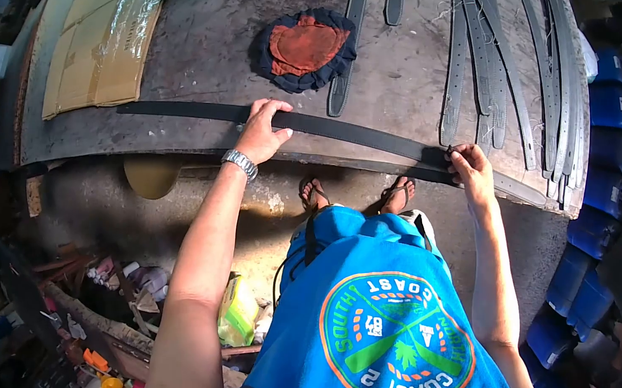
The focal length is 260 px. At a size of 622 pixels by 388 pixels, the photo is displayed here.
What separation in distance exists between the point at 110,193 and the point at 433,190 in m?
2.19

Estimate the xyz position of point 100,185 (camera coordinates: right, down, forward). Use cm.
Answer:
(-165.4, -13.1, 154.1)

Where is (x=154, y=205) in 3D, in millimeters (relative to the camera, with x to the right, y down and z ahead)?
(-1021, 43, 1460)

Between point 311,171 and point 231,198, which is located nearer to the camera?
point 231,198

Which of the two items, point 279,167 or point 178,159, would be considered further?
point 279,167

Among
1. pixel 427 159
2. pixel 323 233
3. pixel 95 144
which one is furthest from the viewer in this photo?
pixel 95 144

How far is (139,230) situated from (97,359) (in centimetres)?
98.3

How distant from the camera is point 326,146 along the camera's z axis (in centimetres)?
47.8

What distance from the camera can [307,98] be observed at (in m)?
0.47

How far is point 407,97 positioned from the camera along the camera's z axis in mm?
437

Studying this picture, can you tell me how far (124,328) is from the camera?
78.9cm

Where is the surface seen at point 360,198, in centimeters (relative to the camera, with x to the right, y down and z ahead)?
(24.5, 1.8, 127.1)

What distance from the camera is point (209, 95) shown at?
1.652ft

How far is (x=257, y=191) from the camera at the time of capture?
135.0cm

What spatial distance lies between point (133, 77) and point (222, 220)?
0.51 metres

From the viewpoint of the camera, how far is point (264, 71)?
1.500 feet

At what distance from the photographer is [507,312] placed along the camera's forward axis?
0.28 metres

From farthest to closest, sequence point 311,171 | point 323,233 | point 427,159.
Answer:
1. point 311,171
2. point 323,233
3. point 427,159

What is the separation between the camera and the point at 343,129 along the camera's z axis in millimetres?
470

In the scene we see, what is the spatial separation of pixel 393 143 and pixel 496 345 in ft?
1.29

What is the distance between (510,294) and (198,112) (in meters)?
0.69

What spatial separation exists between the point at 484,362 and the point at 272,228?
1.30 m

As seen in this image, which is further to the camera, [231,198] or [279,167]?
[279,167]
